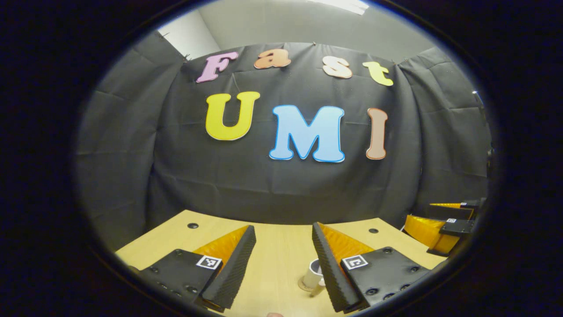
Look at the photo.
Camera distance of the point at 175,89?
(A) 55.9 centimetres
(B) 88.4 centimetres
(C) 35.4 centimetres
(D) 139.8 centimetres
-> (A)
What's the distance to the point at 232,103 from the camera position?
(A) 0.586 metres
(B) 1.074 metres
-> (A)
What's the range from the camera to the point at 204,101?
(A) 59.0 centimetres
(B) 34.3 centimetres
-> (A)
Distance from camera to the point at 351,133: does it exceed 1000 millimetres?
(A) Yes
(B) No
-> (B)
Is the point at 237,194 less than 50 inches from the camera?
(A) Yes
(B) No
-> (A)
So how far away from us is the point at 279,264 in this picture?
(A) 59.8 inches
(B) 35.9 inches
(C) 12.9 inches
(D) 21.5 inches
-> (C)
